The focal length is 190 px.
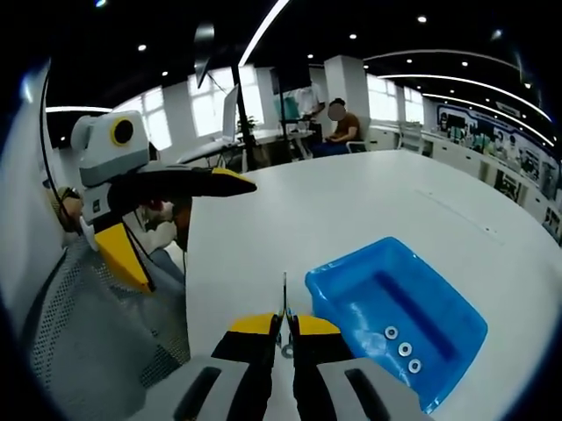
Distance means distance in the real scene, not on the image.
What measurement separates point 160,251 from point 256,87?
4.16m

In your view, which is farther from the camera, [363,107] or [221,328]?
[363,107]

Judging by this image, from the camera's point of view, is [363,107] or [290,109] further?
[363,107]

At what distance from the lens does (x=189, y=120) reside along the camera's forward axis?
3.17 m

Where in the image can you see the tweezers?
(285, 301)

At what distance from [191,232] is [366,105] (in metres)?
4.29

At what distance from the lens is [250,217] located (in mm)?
380

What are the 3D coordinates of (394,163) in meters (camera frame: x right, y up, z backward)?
(0.458, 0.254, -0.638)

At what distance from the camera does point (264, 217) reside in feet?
1.22

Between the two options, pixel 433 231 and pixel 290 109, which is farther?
pixel 290 109

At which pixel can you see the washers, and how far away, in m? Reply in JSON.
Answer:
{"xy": [404, 350], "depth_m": 0.120}

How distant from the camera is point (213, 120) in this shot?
336.5cm

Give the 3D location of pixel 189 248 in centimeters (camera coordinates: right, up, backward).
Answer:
(-17.3, -4.3, -30.8)

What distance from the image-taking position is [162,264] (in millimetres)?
627

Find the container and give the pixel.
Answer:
[439,352]

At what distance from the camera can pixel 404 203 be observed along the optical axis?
0.36m

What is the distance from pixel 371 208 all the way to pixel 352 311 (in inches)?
9.71

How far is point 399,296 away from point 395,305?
13 millimetres

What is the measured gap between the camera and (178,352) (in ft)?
0.53

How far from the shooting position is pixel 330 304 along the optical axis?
136 mm
